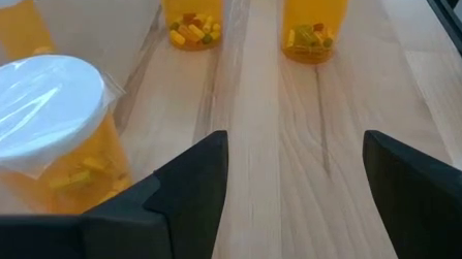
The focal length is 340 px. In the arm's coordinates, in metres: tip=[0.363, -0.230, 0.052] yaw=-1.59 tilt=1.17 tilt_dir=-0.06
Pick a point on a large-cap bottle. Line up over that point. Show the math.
Large-cap bottle: at (37, 132)
Spot straight below the gripper: (277, 223)
Gap right in the picture ≈ -0.078 m
Gap up in the picture ≈ -0.005 m, after correcting for the viewing angle (in raw pixels, the point is above the landing spot)
Picture right, in the arm's axes = (cos(yaw), sin(yaw)) = (cos(-1.59), sin(-1.59)) = (-0.019, -1.000)
Picture up, in the arm's axes = (-sin(yaw), cos(yaw)) = (1.000, -0.019)
Move = gap right × picture right + gap up × picture up = -0.078 × (-0.019, -1.000) + (-0.005) × (1.000, -0.019) = (-0.004, 0.078) m
New position = tip + move = (0.363, -0.230) + (-0.004, 0.078) = (0.359, -0.152) m
Distance to move = √((-0.004)² + 0.078²) = 0.078 m
Lined up to begin with (within 0.02 m)? 0.078 ≥ 0.02, so no
